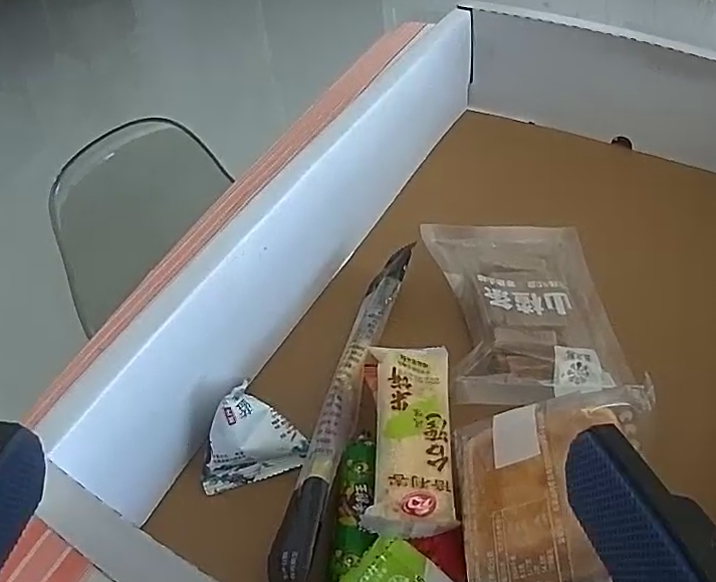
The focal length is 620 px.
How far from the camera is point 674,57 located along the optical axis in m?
0.407

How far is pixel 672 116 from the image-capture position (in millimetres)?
441

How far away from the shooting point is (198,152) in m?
0.795

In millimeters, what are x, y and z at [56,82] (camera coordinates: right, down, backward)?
(-1055, -727, -1904)

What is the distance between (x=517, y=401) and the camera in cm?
30.8

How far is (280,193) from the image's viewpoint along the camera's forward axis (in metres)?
0.311

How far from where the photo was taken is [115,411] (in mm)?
241

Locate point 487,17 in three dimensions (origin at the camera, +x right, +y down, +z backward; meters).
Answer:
(0.110, -0.221, -0.465)

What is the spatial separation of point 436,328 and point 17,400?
3.083 feet

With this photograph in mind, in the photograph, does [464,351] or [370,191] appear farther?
[370,191]

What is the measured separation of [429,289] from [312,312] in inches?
2.87

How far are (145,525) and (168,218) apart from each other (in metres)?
0.538

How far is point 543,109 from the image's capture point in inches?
19.63

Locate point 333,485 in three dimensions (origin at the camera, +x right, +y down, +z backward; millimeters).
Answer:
(-10, 87, -269)

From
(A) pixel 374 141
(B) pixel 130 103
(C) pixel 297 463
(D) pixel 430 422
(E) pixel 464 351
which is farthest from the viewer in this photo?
(B) pixel 130 103

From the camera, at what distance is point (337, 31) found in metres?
1.951

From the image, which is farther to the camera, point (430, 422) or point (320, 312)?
point (320, 312)

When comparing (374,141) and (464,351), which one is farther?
(374,141)

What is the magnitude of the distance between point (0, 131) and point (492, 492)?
1979 millimetres

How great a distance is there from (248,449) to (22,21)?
2994 millimetres

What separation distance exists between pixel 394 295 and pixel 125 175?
525mm

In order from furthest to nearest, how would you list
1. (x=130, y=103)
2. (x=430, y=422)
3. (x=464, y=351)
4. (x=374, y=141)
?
(x=130, y=103), (x=374, y=141), (x=464, y=351), (x=430, y=422)

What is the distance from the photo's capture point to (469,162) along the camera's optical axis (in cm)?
47.6
